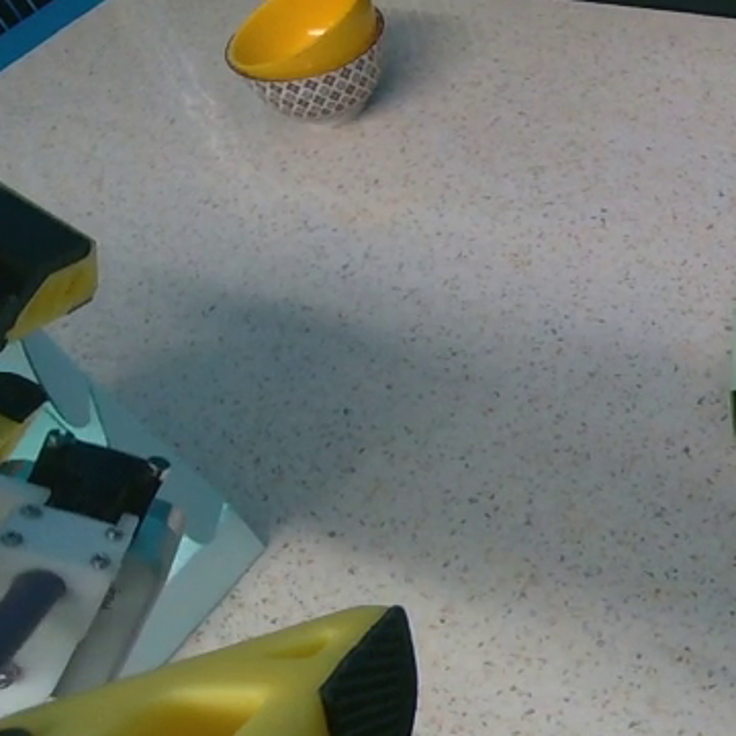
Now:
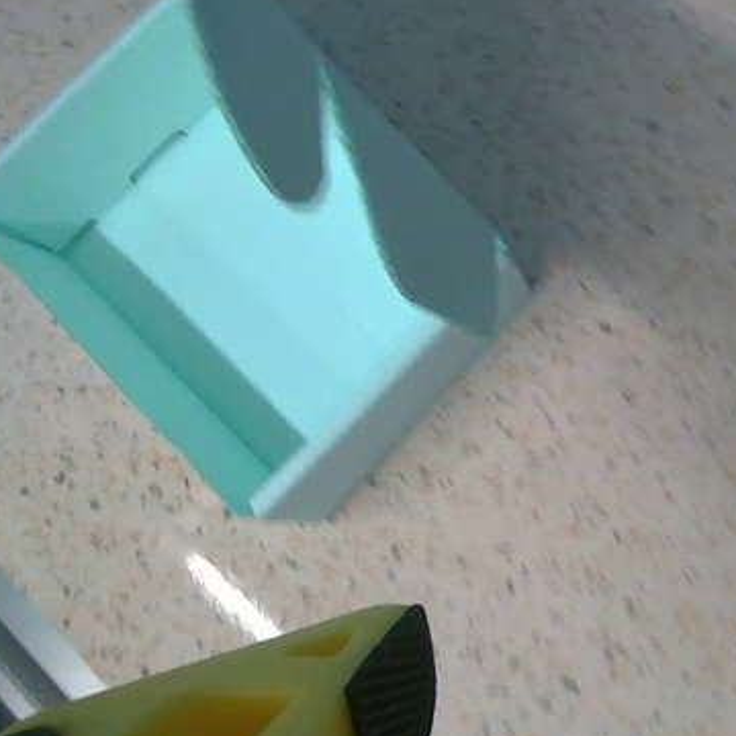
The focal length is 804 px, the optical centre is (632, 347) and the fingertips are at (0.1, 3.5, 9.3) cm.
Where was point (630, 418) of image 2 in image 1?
[355, 583]
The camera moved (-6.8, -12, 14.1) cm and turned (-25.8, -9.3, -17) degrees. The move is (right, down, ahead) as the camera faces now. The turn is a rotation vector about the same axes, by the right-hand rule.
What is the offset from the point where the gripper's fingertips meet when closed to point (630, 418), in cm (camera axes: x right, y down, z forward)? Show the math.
Same point in image 1: (355, 583)
Lens distortion: small
Without the rotation = (355, 583) rotated by (25.8, 9.3, 17) degrees = (495, 148)
Shift in y = 148 - 418 = -270 px
Pixels from centre = 148 - 347 = -199 px
Depth = (focal length × move down - pixels from centre × move ahead) / shift = (804 × (-12) - (-199) × 14.1) / (-270) = (-9648 - (-2805.9)) / (-270) = -6842.1 / (-270) = 25.3 cm
Right of the camera = (x - centre x) × depth / focal length = (630 - 632) × 25.3 / 804 = -0.1 cm
Down from the camera = (y - centre y) × depth / focal length = (418 - 347) × 25.3 / 804 = 2.2 cm
Offset = (right, down, depth) - fingertips = (-0.1, 2.2, 25.3) - (0.1, 3.5, 9.3) = (-0.2, -1.3, 16.0) cm
Between the fingers? no
